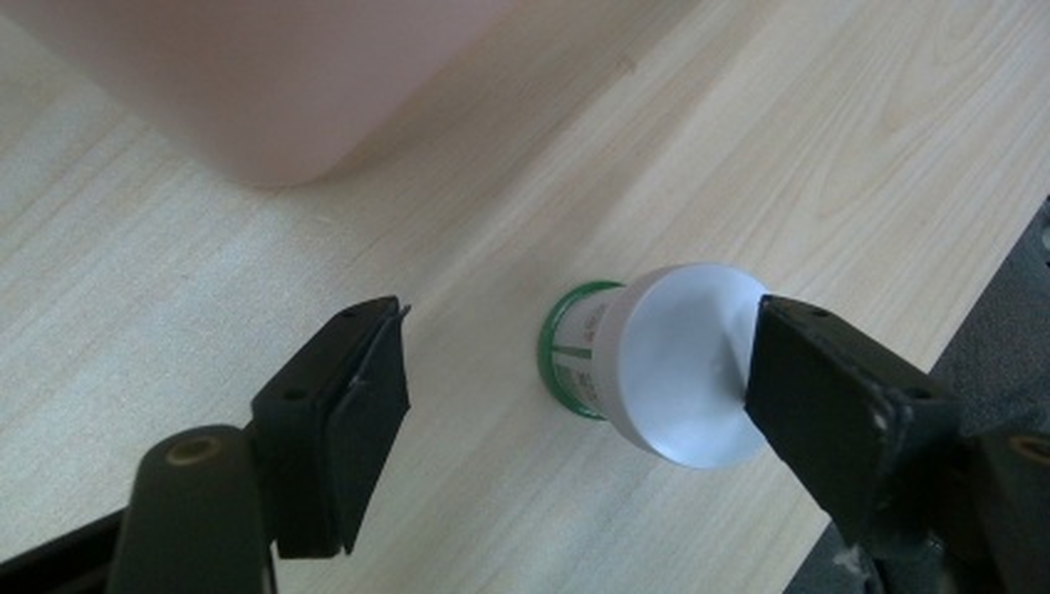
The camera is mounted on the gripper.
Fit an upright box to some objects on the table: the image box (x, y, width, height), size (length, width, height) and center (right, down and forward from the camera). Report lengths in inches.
1. white cylindrical container: [540, 265, 225, 203]; [1.5, 1.3, 2.1]; [1.0, 0.6, 5.2] in

